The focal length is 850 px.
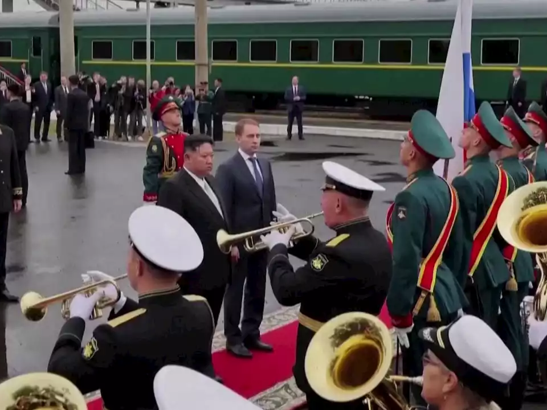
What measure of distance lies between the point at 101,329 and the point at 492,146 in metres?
3.34

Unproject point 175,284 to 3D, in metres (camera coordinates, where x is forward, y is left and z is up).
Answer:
(3.21, 0.37, -0.30)

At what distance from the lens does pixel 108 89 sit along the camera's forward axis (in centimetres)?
2480

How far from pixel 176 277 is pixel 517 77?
69.4 ft

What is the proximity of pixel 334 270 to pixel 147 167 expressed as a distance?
3.82m

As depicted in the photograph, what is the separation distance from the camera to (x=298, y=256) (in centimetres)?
485

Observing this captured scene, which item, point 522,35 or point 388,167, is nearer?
point 388,167

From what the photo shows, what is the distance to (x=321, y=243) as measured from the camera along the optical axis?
14.7ft

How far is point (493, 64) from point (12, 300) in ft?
65.1

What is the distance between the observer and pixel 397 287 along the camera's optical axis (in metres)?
4.50

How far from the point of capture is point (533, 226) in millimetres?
4169

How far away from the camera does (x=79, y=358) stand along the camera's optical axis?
3.06 m

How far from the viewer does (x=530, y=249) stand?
384 cm

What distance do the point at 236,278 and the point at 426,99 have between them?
69.3 feet

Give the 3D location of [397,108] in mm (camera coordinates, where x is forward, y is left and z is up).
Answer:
(29087, -4227, 3280)

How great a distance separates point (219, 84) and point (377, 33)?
5882mm

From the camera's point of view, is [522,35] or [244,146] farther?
[522,35]

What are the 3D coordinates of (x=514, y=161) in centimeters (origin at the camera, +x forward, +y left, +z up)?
(599, -168, 30)

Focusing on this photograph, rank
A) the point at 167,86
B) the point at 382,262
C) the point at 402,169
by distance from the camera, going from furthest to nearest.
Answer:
the point at 167,86 > the point at 402,169 > the point at 382,262

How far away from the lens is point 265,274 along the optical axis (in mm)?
6898

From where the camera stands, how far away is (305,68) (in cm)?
2829

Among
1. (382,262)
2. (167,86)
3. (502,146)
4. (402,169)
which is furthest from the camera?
(167,86)

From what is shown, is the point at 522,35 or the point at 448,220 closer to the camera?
the point at 448,220
